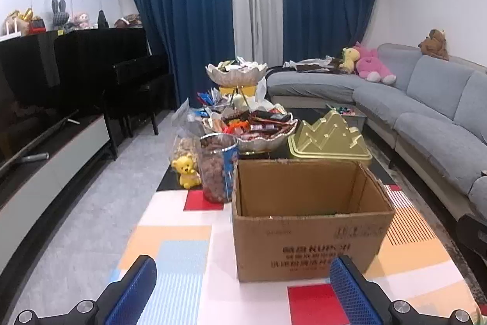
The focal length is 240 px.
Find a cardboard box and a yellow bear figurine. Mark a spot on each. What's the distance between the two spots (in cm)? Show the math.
Cardboard box: at (320, 220), depth ~ 29.4 cm
Yellow bear figurine: at (183, 165), depth ~ 59.8 cm
Gap in the image plane ~ 27.0 cm
Depth gap = 59.8 - 29.4 = 30.4 cm
Straight-line distance = sqrt(gap in the image plane**2 + depth gap**2) = sqrt(27.0**2 + 30.4**2) = 40.7 cm
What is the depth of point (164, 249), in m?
0.46
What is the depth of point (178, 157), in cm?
63.1
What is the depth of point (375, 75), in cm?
188.2
